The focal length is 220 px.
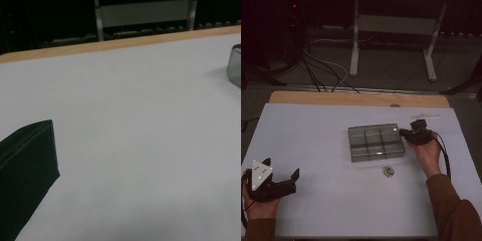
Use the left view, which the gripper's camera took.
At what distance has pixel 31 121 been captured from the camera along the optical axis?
26.2 cm

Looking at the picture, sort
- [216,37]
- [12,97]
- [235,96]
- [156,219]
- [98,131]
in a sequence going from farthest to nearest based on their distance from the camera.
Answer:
[216,37], [12,97], [235,96], [98,131], [156,219]

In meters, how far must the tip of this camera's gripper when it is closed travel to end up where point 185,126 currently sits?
0.133

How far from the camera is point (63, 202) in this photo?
0.180 metres

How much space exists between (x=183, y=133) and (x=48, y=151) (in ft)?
0.559

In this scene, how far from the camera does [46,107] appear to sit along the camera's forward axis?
0.917ft

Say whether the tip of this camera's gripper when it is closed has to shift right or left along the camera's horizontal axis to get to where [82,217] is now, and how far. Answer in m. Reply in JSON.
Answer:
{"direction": "left", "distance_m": 0.049}

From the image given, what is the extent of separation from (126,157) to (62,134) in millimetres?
76

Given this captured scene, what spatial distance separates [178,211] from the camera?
0.540ft

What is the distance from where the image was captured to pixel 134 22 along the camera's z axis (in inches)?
66.87

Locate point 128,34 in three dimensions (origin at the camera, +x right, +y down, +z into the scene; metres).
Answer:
(0.077, -0.817, 2.077)

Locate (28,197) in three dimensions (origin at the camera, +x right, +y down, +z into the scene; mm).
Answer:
(-30, 26, 76)

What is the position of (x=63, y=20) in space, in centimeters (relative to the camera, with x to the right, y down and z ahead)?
(-49.2, -87.7, 196.4)

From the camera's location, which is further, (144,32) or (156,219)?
(144,32)

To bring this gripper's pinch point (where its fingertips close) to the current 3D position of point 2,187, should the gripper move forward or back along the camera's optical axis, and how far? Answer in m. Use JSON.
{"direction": "back", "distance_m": 0.048}

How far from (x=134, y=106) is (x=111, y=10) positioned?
1.558 metres

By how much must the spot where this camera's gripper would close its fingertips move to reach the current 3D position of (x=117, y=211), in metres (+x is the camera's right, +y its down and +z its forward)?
(-0.022, 0.063, 0.058)

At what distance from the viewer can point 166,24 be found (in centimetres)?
198.8

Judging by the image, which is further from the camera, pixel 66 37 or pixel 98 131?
pixel 66 37

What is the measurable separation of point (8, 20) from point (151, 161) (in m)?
1.609

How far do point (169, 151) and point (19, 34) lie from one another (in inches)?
65.09

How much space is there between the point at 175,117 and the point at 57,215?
0.507ft

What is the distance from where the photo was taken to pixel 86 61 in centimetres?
37.3

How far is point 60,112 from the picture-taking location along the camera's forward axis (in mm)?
270

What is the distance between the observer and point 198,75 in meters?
0.317

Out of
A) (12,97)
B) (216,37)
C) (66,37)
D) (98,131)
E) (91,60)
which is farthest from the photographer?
(66,37)

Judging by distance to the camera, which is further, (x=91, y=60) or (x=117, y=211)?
(x=91, y=60)
